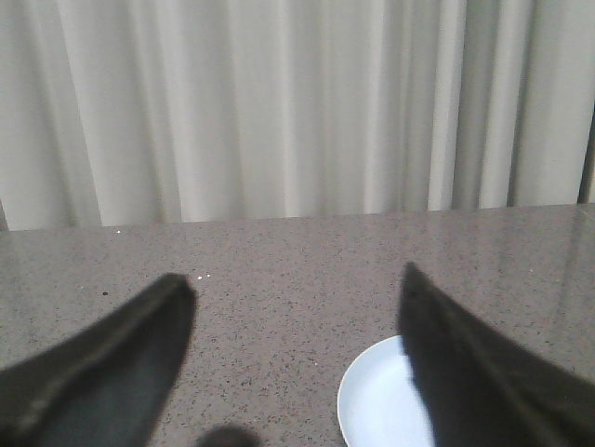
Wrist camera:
Prompt: What's the distance between the surface at (84,381) and the surface at (72,292)?
Response: approximately 0.573 m

Prompt: How far is the surface at (569,43) from where the picture was taken?
Response: approximately 0.683 m

Prompt: How far is the surface at (263,414) from the surface at (569,43)?
Response: approximately 0.669 m

Prompt: I need to know which of the surface at (84,381) and the surface at (309,267) is farther from the camera.
Response: the surface at (309,267)

